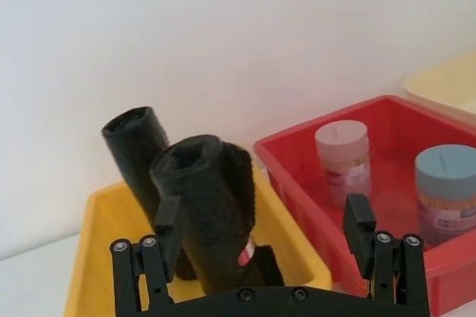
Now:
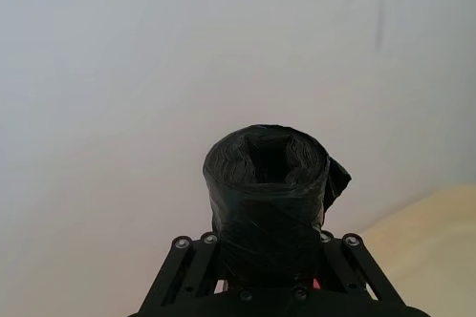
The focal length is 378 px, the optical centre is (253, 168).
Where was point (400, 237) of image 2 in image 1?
out of view
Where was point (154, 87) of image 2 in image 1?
out of view
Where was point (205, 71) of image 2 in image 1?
out of view
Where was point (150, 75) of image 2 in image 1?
out of view
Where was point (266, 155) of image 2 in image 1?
moved
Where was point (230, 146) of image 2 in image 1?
moved
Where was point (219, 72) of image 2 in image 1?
out of view
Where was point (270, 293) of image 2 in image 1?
on the gripper
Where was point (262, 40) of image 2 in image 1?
out of view
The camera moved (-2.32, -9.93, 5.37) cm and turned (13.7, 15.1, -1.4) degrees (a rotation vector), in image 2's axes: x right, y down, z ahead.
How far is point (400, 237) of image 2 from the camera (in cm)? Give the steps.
Match in image 1: out of view, so can't triangulate
Depth ≈ 59.5 cm
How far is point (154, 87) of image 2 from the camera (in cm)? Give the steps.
Match in image 1: out of view, so can't triangulate
Depth ≈ 35.9 cm
